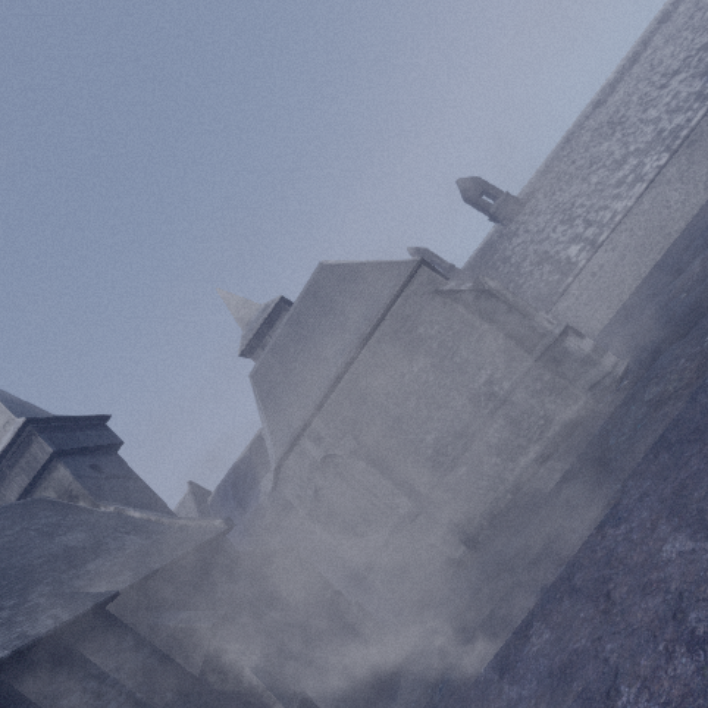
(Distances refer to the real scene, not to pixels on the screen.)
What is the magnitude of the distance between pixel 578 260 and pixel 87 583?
26752mm

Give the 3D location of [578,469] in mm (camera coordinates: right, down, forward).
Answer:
(6088, 3150, 13035)

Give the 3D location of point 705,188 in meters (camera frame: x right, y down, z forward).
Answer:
(18.43, -8.67, 25.39)

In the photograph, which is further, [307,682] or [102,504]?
[102,504]

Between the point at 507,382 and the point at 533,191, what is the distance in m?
21.6

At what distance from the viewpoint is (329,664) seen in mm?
13927

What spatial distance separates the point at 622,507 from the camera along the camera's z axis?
9163 millimetres

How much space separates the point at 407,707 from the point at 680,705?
8.73 m

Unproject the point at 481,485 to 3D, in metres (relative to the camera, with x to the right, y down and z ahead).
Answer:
(4.47, 4.66, 16.78)

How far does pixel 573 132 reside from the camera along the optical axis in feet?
108

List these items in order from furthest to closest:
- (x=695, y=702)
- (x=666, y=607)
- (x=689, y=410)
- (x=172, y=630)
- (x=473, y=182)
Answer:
(x=473, y=182), (x=172, y=630), (x=689, y=410), (x=666, y=607), (x=695, y=702)

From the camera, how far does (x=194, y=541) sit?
14120 millimetres

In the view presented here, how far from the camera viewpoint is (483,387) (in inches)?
657

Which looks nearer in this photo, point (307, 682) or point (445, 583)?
point (307, 682)

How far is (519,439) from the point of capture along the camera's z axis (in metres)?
16.3

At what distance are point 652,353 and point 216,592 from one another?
580 inches

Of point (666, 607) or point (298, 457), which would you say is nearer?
point (666, 607)

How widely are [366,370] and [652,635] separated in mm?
12837

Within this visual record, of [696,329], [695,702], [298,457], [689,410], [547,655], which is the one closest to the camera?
[695,702]

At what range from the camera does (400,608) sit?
16912 millimetres

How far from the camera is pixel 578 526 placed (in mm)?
10338

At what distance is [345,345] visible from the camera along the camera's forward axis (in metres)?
18.6

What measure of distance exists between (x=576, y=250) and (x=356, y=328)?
1597 cm
